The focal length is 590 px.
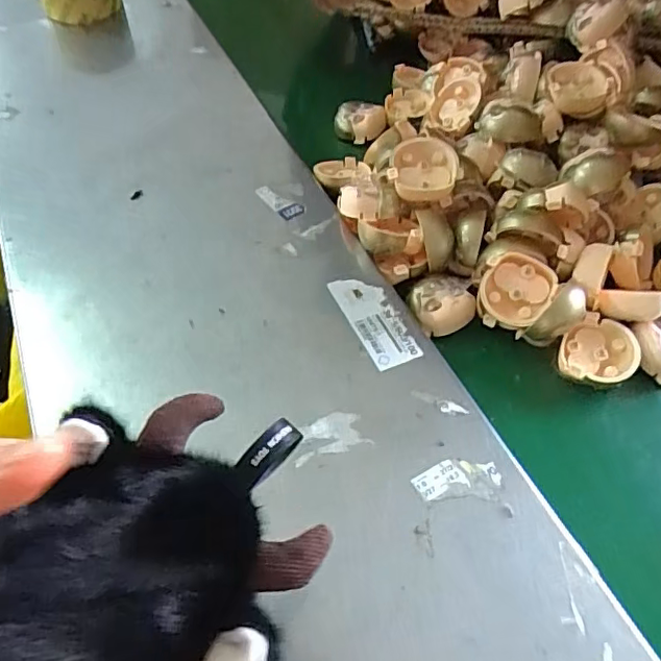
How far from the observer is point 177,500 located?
0.553 feet

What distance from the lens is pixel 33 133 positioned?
522 millimetres

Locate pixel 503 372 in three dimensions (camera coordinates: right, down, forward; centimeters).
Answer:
(11.6, 2.8, 39.4)

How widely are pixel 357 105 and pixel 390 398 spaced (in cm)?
31.6

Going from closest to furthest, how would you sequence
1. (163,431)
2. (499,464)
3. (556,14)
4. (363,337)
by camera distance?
(163,431) < (499,464) < (363,337) < (556,14)

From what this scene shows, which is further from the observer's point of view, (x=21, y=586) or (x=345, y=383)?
(x=345, y=383)

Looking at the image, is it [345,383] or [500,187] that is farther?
[500,187]

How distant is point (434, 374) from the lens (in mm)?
360

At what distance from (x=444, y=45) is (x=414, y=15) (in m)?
0.070

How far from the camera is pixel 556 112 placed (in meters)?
0.491

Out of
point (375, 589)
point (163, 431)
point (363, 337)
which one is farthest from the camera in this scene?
point (363, 337)

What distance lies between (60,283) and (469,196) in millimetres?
300

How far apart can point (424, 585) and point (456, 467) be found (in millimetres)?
66

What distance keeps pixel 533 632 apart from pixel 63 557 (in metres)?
0.219

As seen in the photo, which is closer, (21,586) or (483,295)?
(21,586)

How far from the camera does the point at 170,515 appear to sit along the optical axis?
16.4 cm

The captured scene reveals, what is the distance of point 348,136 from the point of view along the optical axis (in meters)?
0.541

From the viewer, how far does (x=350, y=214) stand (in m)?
0.433

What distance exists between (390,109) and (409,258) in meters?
0.204

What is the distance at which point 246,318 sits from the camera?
0.386m

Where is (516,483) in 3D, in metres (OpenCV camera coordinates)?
(0.101, 0.083, 0.319)

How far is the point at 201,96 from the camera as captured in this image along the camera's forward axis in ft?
1.844

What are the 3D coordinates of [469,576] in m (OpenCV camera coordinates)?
(0.068, 0.120, 0.287)
